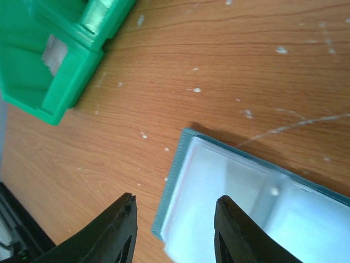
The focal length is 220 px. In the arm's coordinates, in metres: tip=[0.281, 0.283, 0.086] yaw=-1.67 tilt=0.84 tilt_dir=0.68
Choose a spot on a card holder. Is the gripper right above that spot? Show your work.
Card holder: at (235, 191)
Going straight down, the gripper lands at: (232, 184)
Offset right in the image ≈ 0.001 m
Offset up in the image ≈ -0.005 m
Image right, in the arm's axes = (cos(yaw), sin(yaw)) = (cos(-1.67), sin(-1.67)) = (-0.099, -0.995)
Image up, in the arm's axes = (-sin(yaw), cos(yaw)) = (0.995, -0.099)
Move = offset right × image right + offset up × image up = 0.001 × (-0.099, -0.995) + (-0.005) × (0.995, -0.099) = (-0.005, -0.001) m
New position = tip + move = (0.281, 0.283) + (-0.005, -0.001) = (0.276, 0.282) m
Length of the move = √((-0.005)² + (-0.001)²) = 0.005 m
Lined up (within 0.02 m)? 0.005 < 0.02, so yes
